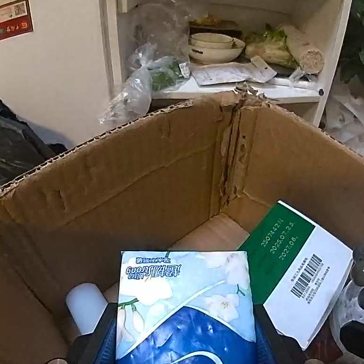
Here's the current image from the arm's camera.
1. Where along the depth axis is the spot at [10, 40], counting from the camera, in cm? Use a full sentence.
The camera sees the spot at [10, 40] at a depth of 48.9 cm.
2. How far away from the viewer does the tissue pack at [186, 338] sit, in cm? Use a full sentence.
Relative to the camera, the tissue pack at [186, 338] sits at a depth of 9.0 cm.
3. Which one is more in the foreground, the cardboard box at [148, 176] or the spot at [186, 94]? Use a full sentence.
Comparing the cardboard box at [148, 176] and the spot at [186, 94], the smaller distance from the camera belongs to the cardboard box at [148, 176].
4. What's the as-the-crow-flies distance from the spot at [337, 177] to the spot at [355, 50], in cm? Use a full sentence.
The spot at [355, 50] lies at a distance from the spot at [337, 177] of about 64.5 cm.
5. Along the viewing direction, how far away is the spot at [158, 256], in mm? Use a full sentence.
The camera is separated from the spot at [158, 256] by 113 mm.
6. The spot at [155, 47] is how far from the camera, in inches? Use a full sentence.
The range from the camera to the spot at [155, 47] is 23.3 in.
